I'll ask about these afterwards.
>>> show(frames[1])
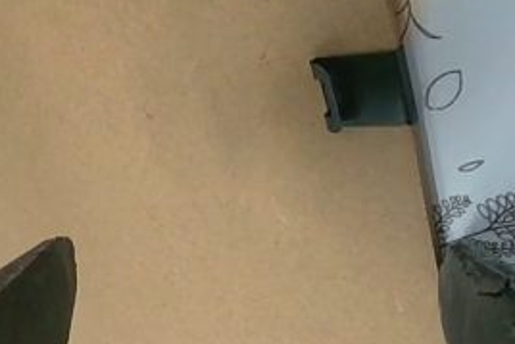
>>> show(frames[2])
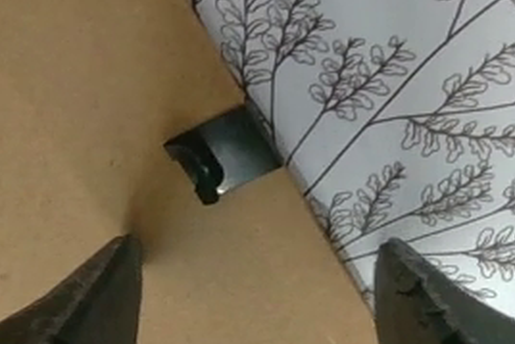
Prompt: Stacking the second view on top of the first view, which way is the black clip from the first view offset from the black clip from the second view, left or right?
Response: Right.

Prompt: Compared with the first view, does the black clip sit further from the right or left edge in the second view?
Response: Right.

